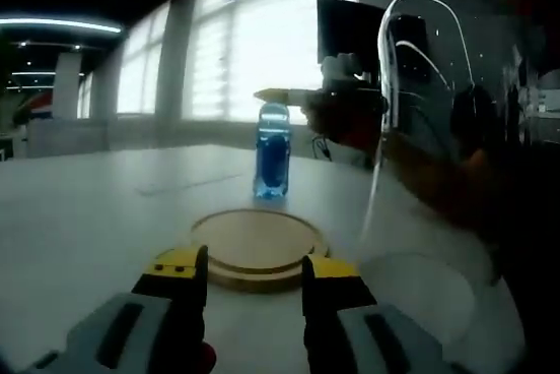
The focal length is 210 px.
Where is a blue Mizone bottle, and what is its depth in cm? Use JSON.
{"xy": [274, 132], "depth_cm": 39.4}
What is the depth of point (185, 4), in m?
2.136
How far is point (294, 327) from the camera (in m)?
0.120
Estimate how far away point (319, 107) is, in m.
0.363
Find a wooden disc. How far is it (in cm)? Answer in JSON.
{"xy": [259, 247], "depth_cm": 21.5}
